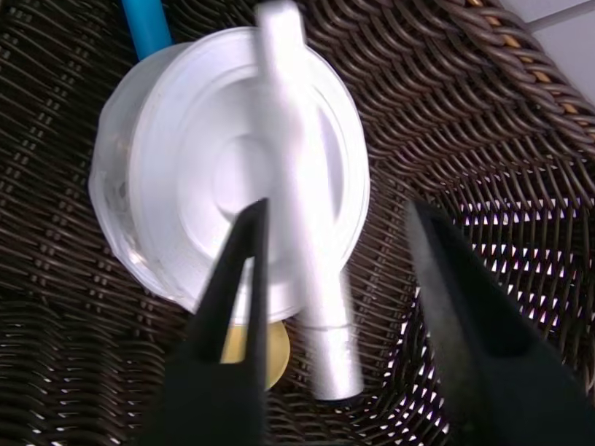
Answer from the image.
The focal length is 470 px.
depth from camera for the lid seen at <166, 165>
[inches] 6.2 in
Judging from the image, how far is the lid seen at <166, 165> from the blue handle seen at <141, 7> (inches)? 2.9 in
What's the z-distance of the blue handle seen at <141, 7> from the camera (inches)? 7.3 in
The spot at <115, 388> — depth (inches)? 6.4 in
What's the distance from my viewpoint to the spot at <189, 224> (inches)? 6.4 in
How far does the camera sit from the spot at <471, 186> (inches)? 10.1 in
